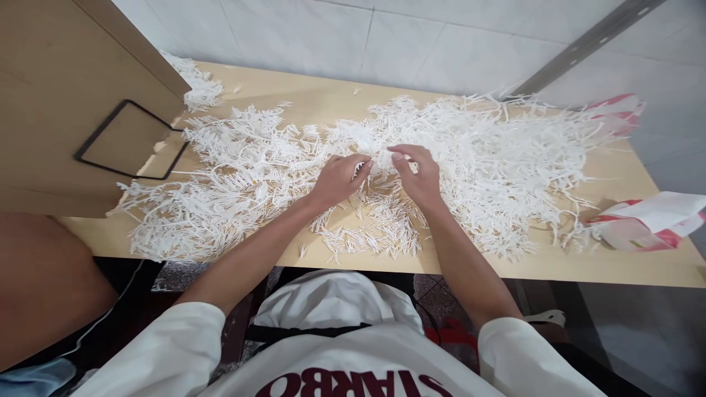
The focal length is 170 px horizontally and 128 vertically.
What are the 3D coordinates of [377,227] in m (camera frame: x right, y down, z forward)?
(0.060, 0.072, 0.328)

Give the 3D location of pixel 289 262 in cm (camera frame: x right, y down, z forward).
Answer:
(-9.5, 14.1, 29.5)

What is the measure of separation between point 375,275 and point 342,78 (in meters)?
0.676

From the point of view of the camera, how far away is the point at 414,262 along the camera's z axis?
31.7 cm

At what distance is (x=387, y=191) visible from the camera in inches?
13.97

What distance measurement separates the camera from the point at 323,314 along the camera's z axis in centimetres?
31.7

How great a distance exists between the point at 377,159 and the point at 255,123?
0.826 feet

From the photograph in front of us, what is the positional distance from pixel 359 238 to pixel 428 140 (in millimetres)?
323

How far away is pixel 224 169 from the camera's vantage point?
1.124 ft

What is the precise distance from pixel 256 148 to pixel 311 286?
38.1cm

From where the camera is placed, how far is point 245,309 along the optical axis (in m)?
0.451

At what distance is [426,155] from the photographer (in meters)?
0.278

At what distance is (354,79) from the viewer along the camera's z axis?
18.27 inches

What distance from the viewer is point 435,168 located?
28.0cm

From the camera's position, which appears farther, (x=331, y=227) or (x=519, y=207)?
(x=519, y=207)

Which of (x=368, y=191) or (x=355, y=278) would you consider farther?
(x=355, y=278)

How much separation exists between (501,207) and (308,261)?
0.407 metres

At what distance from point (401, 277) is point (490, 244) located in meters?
0.235

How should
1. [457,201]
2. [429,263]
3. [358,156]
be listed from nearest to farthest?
1. [358,156]
2. [429,263]
3. [457,201]

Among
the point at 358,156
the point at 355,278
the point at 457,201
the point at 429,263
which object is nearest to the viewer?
the point at 358,156

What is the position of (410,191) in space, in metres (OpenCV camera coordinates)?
(0.105, -0.015, 0.279)

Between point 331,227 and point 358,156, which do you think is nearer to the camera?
point 358,156

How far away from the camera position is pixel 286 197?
1.067ft
